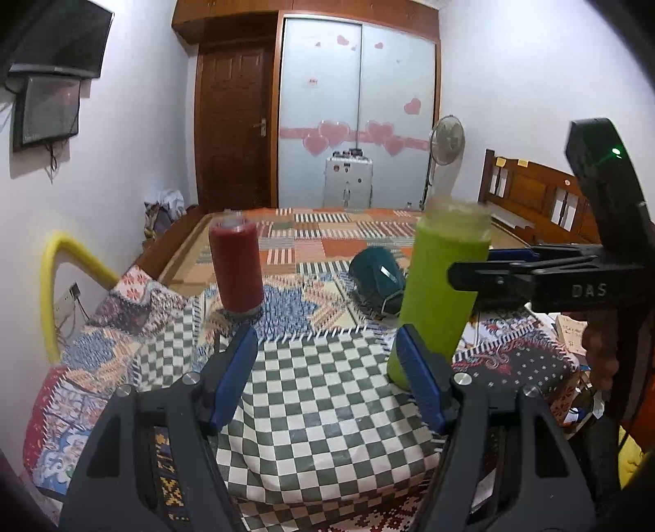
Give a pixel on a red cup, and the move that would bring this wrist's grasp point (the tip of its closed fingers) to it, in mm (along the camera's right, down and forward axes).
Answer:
(237, 266), offset (-104, -31, 146)

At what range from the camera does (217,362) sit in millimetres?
85

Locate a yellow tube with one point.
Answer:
(47, 282)

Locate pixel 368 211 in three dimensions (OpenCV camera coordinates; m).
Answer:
(0.237, -0.306, 1.449)

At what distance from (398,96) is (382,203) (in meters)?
1.068

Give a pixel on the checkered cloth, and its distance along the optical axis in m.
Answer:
[323,401], 0.211 m

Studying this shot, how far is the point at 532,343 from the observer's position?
260mm

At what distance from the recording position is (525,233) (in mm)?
1219

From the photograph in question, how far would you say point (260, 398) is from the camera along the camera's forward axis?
0.685ft

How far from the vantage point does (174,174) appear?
6.678 ft

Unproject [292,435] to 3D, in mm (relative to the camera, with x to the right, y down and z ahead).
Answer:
(-30, 146, 177)

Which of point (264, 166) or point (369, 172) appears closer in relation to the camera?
point (369, 172)

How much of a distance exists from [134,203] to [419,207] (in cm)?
252.7

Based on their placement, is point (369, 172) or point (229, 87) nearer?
point (369, 172)

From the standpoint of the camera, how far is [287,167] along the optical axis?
2071 millimetres

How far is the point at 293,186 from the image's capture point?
7.067 ft

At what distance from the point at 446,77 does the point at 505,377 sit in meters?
2.586

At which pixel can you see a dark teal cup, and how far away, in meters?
[379, 282], 0.317 meters

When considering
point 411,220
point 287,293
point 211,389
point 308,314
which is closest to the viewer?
point 211,389

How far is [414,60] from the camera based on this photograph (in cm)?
169.6

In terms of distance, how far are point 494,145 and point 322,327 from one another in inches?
74.01
